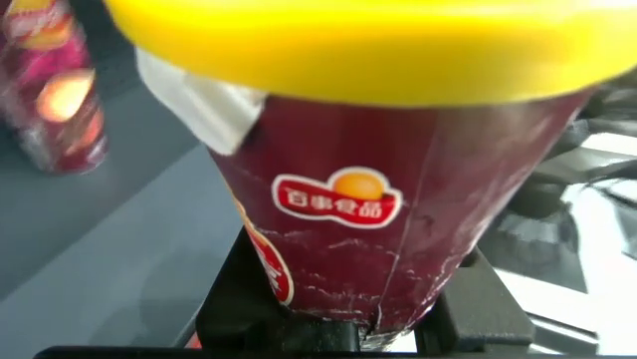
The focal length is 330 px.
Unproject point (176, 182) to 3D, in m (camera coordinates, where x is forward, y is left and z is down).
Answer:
(0.354, 0.152, 0.001)

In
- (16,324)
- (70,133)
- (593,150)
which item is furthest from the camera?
(593,150)

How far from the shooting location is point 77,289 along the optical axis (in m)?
0.249

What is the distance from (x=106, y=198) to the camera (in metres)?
0.315

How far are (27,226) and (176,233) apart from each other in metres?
0.117

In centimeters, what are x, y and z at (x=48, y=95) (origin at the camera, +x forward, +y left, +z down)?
(28.5, 23.5, -7.6)

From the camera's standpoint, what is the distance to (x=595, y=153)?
419 millimetres

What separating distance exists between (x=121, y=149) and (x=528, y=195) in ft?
1.801

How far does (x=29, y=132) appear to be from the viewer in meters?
0.298

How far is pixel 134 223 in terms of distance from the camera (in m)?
0.303

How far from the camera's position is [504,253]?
472mm

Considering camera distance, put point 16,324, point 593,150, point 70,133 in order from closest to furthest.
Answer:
point 16,324, point 70,133, point 593,150

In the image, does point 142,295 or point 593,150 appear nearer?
point 142,295

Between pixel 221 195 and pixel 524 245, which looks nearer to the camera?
pixel 221 195

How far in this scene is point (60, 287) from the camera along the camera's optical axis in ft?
0.808

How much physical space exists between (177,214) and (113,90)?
0.732 ft

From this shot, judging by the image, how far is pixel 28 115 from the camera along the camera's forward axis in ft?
0.940

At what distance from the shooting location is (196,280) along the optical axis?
0.277 meters

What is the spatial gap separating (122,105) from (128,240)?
0.726 ft

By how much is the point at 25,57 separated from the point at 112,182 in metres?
0.124

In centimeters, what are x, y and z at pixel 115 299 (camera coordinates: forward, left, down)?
(25.0, 15.5, 9.0)

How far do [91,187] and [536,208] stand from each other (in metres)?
0.580

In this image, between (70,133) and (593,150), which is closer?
(70,133)
